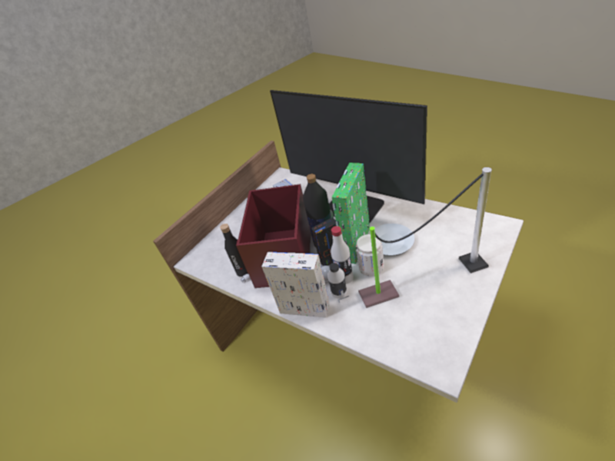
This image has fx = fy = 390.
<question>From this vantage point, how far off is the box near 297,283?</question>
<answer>3.8 ft.</answer>
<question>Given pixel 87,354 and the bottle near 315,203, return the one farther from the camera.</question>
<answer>Pixel 87,354.</answer>
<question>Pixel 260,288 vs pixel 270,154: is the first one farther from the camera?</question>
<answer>No.</answer>
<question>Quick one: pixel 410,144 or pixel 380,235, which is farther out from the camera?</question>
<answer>Pixel 380,235.</answer>
